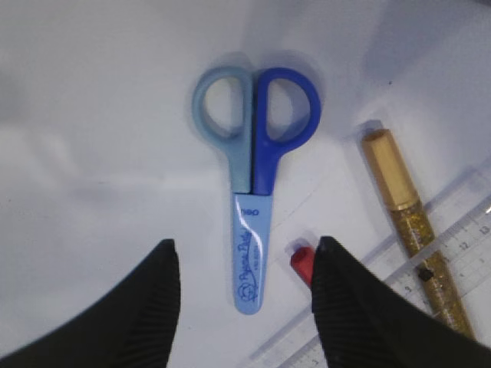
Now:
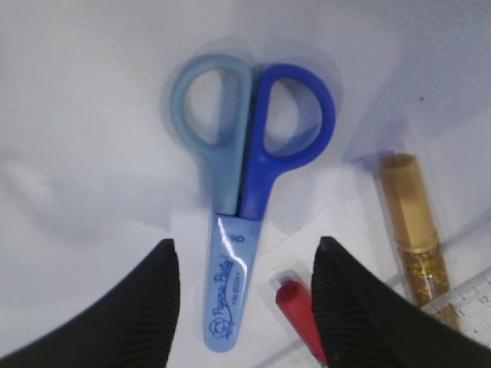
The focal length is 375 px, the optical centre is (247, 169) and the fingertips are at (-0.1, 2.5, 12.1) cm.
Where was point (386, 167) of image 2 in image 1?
[367, 141]
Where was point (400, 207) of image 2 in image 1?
[382, 172]
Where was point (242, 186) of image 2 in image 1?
[253, 168]
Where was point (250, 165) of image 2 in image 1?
[257, 150]
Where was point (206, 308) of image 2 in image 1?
[234, 275]
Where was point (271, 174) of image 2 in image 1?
[275, 156]
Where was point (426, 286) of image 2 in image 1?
[413, 237]
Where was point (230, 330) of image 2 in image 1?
[255, 292]
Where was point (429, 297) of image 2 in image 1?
[417, 248]
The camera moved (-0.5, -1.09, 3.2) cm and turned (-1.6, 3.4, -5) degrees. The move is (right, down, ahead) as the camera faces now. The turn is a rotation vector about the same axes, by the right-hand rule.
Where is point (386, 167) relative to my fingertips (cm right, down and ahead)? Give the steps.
Same point in image 1: (367, 141)
Lens distortion: small
With the camera's turn undone = (367, 141) rotated by (1.6, -3.4, 5) degrees = (346, 140)
Disparity in x = 346 - 386 = -40 px
Pixels from centre = 346 - 247 = 99 px
Depth = (focal length * move right - pixels from centre * move ahead) / disparity = (375 * (-0.5) - 99 * 3.2) / (-40) = (-187.5 - 316.8) / (-40) = -504.3 / (-40) = 12.6 cm
Right of the camera = (x - centre x) * depth / focal length = (386 - 247) * 12.6 / 375 = 4.7 cm
Down from the camera = (y - centre y) * depth / focal length = (167 - 169) * 12.6 / 375 = -0.1 cm
From the fingertips = (right, down, depth) - fingertips = (4.7, -0.1, 12.6) - (-0.1, 2.5, 12.1) = (4.8, -2.6, 0.5) cm
If I closed now, would that point be between the fingertips? no
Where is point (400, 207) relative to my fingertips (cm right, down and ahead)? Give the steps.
Same point in image 1: (382, 172)
Lens distortion: small
With the camera's turn undone = (382, 172) rotated by (1.6, -3.4, 5) degrees = (357, 172)
Disparity in x = 357 - 400 = -43 px
Pixels from centre = 357 - 247 = 110 px
Depth = (focal length * move right - pixels from centre * move ahead) / disparity = (375 * (-0.5) - 110 * 3.2) / (-43) = (-187.5 - 352) / (-43) = -539.5 / (-43) = 12.5 cm
Right of the camera = (x - centre x) * depth / focal length = (400 - 247) * 12.5 / 375 = 5.1 cm
Down from the camera = (y - centre y) * depth / focal length = (207 - 169) * 12.5 / 375 = 1.3 cm
From the fingertips = (right, down, depth) - fingertips = (5.1, 1.3, 12.5) - (-0.1, 2.5, 12.1) = (5.2, -1.2, 0.4) cm
If I closed now, would that point be between the fingertips? no
